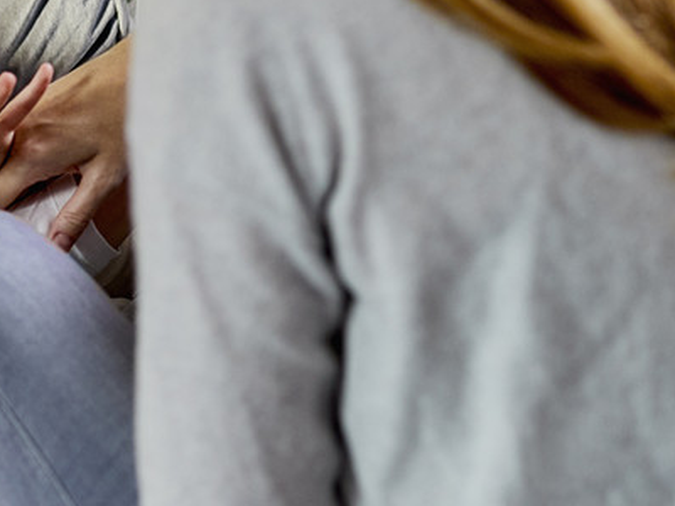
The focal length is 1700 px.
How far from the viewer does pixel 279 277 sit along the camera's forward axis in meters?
0.72

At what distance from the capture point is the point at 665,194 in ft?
2.38

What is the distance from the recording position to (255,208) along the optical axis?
71 cm

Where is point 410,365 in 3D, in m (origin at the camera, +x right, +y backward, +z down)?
(0.03, -0.73, 0.05)

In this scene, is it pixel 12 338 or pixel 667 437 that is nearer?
pixel 667 437

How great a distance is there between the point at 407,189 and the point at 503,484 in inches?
5.3

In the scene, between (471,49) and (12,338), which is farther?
(12,338)

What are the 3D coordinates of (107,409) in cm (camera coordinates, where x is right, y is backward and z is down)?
(-13, -92, 8)

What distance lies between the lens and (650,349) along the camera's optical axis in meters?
0.73

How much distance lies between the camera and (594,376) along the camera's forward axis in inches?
28.7

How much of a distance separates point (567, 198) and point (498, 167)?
0.03m

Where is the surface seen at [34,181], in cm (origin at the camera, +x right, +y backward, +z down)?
(-26, -147, -6)

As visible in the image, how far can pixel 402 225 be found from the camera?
70 cm

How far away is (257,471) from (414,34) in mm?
200

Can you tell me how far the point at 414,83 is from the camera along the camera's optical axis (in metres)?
0.70

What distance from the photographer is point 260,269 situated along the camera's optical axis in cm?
71

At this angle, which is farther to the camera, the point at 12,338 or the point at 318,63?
the point at 12,338

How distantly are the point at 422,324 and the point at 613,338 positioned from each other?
8 centimetres

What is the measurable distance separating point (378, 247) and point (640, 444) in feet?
0.46

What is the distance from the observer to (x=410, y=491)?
0.77m

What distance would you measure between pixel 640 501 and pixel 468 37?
0.70ft
